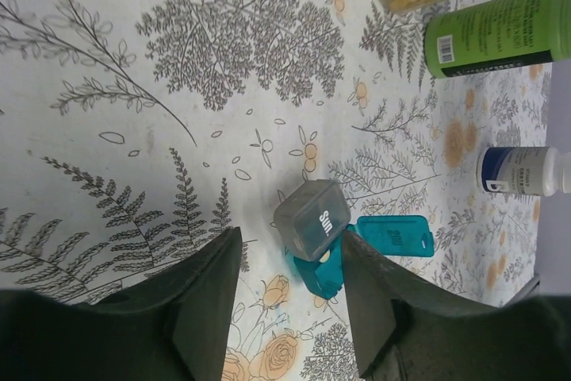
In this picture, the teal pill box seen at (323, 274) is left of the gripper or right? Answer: Right.
